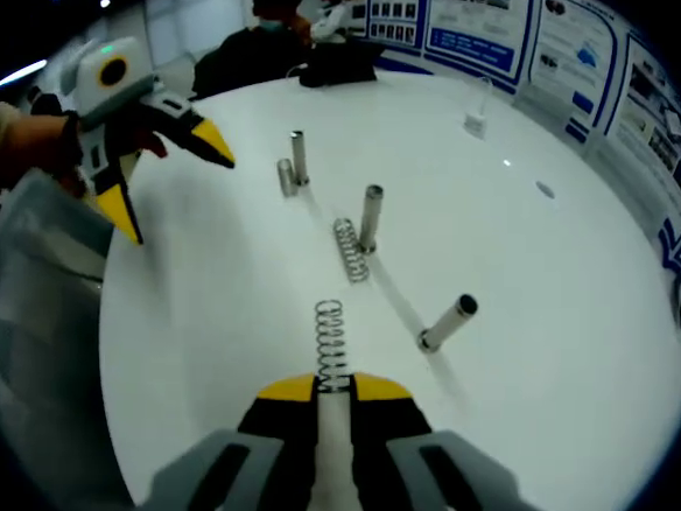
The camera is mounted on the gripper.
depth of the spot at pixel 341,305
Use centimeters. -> 16.1 centimeters.
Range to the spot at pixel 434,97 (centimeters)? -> 50.6 centimeters.
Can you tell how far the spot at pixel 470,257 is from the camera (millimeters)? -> 193 millimeters.
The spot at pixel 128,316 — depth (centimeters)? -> 14.4 centimeters.
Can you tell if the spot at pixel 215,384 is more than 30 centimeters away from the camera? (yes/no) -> No.
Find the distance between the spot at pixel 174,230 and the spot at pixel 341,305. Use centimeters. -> 18.0 centimeters.
